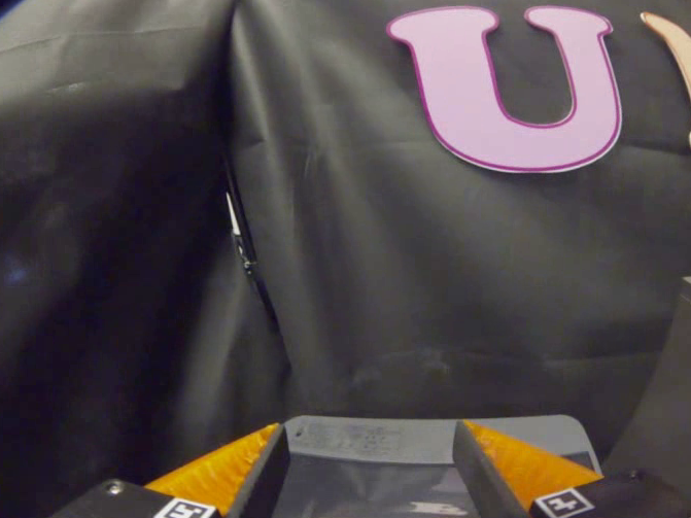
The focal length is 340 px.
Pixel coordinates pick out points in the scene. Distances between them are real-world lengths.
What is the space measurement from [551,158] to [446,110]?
0.298 feet

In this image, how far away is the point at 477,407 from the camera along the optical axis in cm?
27.7

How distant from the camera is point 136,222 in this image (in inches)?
10.43

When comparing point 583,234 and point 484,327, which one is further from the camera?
point 484,327

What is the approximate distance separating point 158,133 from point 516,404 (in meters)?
0.442

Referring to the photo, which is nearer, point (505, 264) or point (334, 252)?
point (505, 264)

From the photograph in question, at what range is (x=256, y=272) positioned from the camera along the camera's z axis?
14.05 inches

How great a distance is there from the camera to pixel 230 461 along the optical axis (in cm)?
9.9

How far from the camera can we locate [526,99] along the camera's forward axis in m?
0.205

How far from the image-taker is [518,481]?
7.5cm

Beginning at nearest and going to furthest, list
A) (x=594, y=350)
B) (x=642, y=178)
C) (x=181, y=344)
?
(x=642, y=178), (x=594, y=350), (x=181, y=344)

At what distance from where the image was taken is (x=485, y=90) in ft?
0.701

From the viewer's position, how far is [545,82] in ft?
0.636

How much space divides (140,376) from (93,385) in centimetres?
5.6

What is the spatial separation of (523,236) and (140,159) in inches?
13.03

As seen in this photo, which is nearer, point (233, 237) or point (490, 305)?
point (490, 305)

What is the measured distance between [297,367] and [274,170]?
0.787 feet

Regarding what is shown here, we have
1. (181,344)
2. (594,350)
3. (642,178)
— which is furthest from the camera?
(181,344)

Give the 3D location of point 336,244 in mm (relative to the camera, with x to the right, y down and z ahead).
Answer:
(-9, -15, 305)

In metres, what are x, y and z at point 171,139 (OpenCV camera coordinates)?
(-0.163, -0.131, 0.268)

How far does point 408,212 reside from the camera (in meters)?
0.265

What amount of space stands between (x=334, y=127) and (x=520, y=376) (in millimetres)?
305

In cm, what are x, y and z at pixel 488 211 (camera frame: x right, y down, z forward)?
(10.9, -4.4, 24.3)
